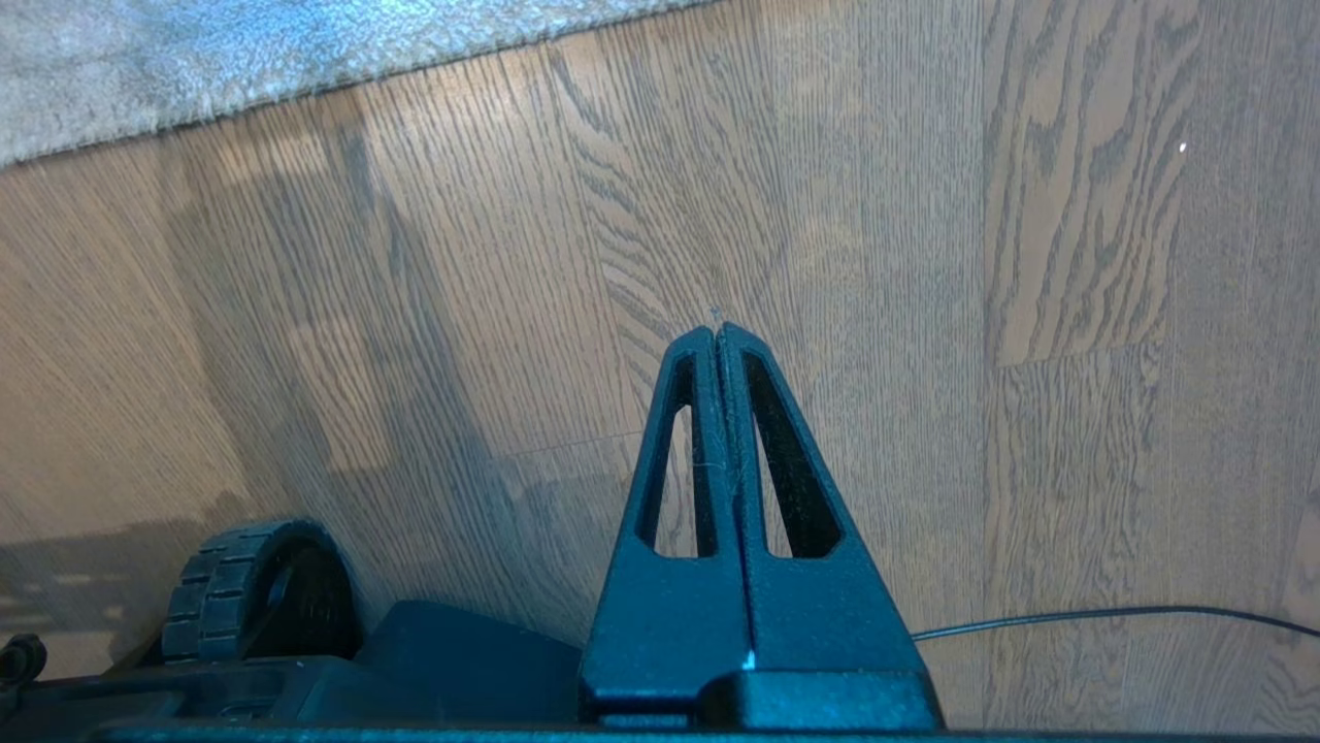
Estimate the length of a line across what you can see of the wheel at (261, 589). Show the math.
Actual size ≈ 13.1 cm
Edges: (173, 592), (351, 587)
Size in the image = √((351 - 173)² + (592 - 587)²) = 178 px
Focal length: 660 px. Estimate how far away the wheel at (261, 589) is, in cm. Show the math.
Distance from the camera = focal length · actual size / size in the image = 660 · 13.1 / 178 = 48.6 cm
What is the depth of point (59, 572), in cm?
55.7
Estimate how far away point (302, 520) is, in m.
0.533
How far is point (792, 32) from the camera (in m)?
0.381
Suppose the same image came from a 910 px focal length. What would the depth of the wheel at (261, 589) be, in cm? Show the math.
Distance from the camera = focal length · actual size / size in the image = 910 · 13.1 / 178 = 67.0 cm
